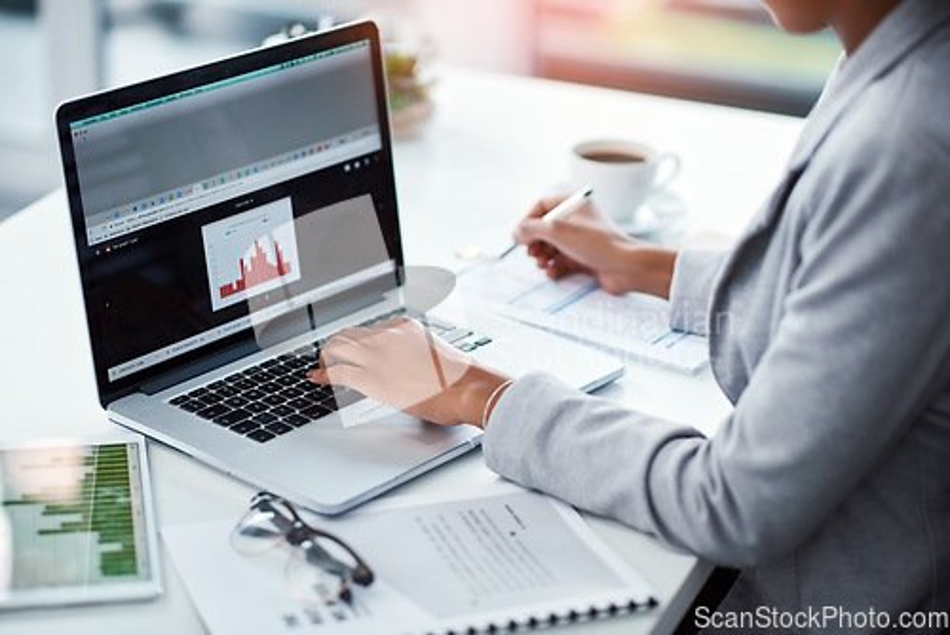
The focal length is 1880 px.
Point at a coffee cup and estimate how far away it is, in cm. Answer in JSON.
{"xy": [622, 173], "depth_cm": 191.5}
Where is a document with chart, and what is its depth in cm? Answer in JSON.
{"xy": [584, 312], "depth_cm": 177.0}
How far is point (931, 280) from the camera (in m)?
1.324
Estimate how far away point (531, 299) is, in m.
1.794
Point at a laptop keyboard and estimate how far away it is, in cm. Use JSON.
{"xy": [289, 388], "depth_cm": 159.4}
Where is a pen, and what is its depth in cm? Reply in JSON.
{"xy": [559, 211], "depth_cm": 186.2}
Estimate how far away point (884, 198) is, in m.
1.327
